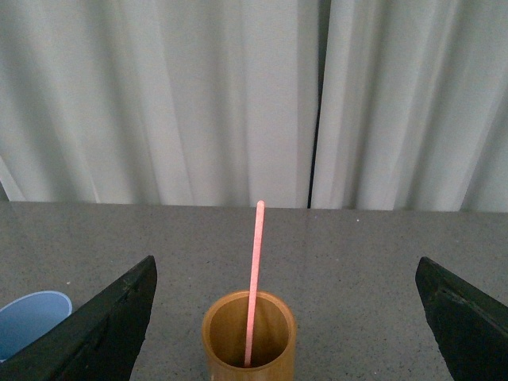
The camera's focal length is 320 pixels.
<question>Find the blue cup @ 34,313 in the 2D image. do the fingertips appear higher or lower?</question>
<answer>Higher</answer>
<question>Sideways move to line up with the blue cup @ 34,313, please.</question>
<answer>23.9 centimetres to the left</answer>
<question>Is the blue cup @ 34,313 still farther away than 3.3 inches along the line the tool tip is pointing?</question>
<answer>Yes</answer>
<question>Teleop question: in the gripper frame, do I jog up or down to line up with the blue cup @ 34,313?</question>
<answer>Down</answer>
